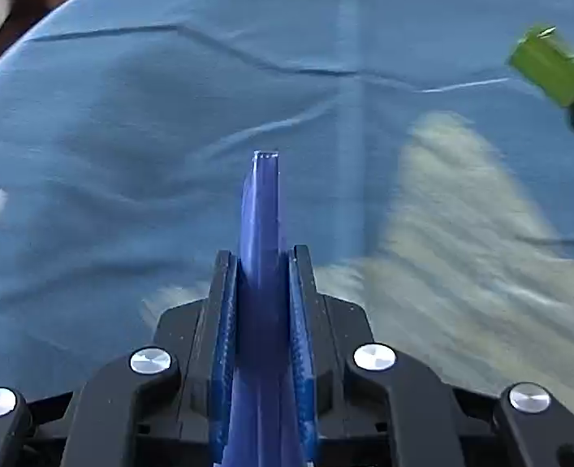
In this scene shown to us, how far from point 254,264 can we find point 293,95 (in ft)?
0.338

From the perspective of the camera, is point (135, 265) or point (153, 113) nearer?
point (135, 265)

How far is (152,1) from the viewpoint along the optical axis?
22.6cm

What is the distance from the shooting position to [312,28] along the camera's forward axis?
232mm

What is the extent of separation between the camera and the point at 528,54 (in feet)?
0.644

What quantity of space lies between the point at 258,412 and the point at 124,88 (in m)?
0.149

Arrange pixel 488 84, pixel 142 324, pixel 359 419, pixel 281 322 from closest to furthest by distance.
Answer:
pixel 359 419
pixel 281 322
pixel 142 324
pixel 488 84

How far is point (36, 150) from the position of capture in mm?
175

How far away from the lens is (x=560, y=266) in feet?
0.583

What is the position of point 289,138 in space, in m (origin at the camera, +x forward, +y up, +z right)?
(0.197, 0.037, 0.001)

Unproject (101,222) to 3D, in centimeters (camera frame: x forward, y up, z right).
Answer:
(16.6, 0.3, -6.4)

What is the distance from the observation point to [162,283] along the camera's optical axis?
0.523 ft

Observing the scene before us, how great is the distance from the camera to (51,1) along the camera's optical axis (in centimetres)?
93.5

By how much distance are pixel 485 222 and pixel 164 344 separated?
5.44 inches

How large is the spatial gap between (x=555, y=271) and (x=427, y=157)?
7.1 cm

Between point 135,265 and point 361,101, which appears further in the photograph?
point 361,101

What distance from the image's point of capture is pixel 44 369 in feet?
0.452

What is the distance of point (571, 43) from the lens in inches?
10.09

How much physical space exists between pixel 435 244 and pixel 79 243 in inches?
4.92

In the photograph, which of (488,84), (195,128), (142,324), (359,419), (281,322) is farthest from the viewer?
(488,84)

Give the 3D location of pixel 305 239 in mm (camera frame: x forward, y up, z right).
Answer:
(176, -2, 6)

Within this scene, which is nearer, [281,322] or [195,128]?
[281,322]
